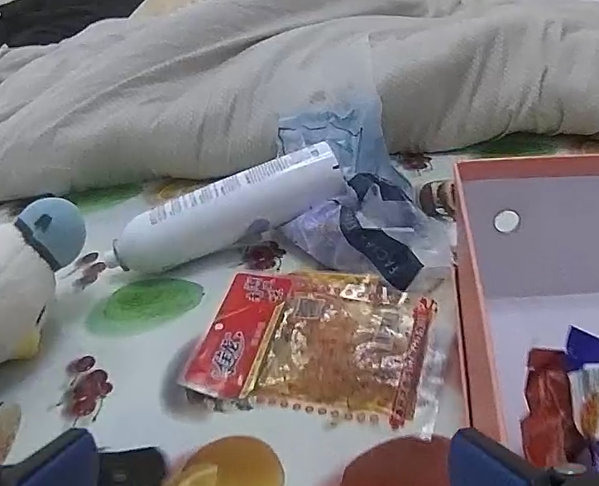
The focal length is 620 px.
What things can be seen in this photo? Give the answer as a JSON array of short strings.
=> ["white cylindrical can", "red and gold food packet", "open box with wrapped items inside", "plush toy with a blue ball-shaped part", "crumpled plastic wrappers", "pale quilt", "fruit-patterned surface", "gripper fingers"]
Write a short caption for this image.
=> Snack packet, white can and open box on a fruit-print cover
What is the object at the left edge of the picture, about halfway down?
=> It looks like a white plush toy with a round light blue part and a bit of yellow.
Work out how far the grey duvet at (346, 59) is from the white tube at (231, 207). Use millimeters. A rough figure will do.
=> About 250 mm apart.
